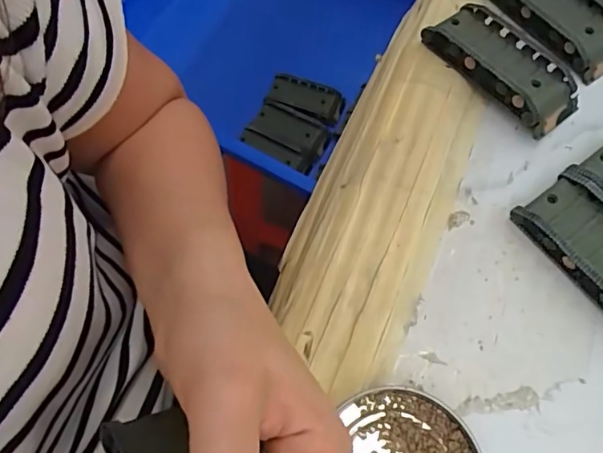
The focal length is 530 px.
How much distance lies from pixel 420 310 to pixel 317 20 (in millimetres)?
647

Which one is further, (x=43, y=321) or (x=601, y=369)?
(x=601, y=369)

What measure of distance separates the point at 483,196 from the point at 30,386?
0.805ft

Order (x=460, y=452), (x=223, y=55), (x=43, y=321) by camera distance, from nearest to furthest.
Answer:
(x=43, y=321) < (x=460, y=452) < (x=223, y=55)

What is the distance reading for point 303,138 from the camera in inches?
25.41

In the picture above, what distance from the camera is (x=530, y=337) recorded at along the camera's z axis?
0.268m

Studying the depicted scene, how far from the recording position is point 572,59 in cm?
32.3

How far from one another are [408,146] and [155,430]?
0.648 ft

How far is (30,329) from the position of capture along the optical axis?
219mm

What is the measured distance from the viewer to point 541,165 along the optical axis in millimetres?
305

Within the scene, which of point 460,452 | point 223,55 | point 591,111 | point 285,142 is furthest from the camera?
point 223,55

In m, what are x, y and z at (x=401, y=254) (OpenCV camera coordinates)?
(0.054, 0.015, 0.283)

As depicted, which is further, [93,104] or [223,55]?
[223,55]

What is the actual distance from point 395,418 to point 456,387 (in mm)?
35

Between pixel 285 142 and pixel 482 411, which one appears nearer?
pixel 482 411

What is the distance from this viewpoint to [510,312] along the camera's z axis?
0.900 feet

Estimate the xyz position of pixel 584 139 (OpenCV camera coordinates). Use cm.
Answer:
(17.2, -5.3, 31.3)

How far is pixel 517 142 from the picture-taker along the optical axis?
12.32 inches

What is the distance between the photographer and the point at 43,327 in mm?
224

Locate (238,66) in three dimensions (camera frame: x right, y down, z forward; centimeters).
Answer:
(-10.7, -27.4, 89.2)

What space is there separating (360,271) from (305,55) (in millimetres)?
651

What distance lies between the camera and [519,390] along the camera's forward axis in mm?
260

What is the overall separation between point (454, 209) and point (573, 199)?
0.213ft
